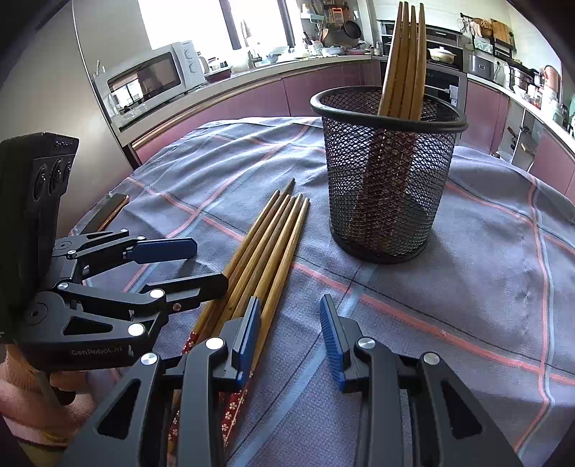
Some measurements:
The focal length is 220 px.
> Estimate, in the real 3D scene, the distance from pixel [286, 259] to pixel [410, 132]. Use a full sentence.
Pixel [410, 132] lies at a distance from pixel [286, 259] of about 112 millimetres.
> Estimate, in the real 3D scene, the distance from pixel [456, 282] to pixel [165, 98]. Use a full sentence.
Pixel [165, 98] lies at a distance from pixel [456, 282] of about 985 millimetres.
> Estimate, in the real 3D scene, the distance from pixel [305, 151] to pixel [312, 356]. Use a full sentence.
Pixel [312, 356] lies at a distance from pixel [305, 151] of about 230 millimetres.
